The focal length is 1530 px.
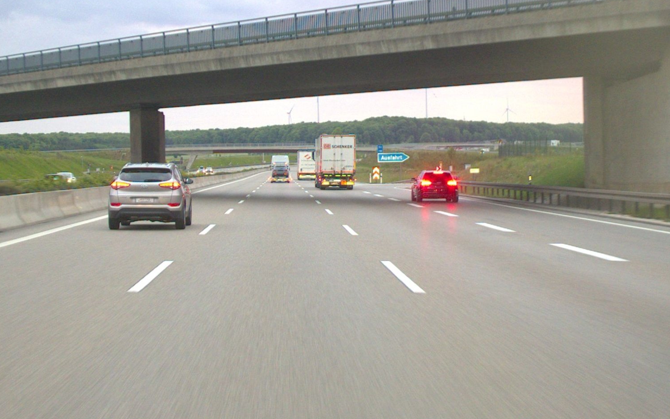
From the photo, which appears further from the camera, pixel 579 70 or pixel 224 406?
pixel 579 70

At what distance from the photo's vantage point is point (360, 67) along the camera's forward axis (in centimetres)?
7082

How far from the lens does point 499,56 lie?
6400cm

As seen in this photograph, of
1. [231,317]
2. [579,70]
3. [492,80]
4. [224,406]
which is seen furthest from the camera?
[492,80]

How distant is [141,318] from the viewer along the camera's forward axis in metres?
14.9

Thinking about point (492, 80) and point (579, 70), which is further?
point (492, 80)

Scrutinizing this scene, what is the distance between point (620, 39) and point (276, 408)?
51043 millimetres

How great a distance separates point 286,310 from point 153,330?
86.3 inches

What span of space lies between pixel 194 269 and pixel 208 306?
5.73 metres

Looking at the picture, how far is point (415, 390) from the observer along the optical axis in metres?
10.5

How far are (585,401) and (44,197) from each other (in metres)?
32.6

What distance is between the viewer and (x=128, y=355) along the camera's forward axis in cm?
1201

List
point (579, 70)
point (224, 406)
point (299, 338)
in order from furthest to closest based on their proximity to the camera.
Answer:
point (579, 70), point (299, 338), point (224, 406)

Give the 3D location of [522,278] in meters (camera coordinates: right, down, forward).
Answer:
(2.52, 0.92, 20.58)

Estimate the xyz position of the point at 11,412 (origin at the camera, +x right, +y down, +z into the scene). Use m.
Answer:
(-1.95, 1.21, 9.18)

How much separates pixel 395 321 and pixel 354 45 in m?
51.0

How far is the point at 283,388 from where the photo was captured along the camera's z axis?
1037 centimetres

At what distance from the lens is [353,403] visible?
978 centimetres

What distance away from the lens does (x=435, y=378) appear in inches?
427

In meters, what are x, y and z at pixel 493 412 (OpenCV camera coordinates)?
(0.97, 1.23, 9.36)

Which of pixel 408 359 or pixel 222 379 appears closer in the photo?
pixel 222 379

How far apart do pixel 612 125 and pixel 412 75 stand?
9216mm

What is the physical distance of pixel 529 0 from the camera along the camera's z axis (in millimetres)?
58045
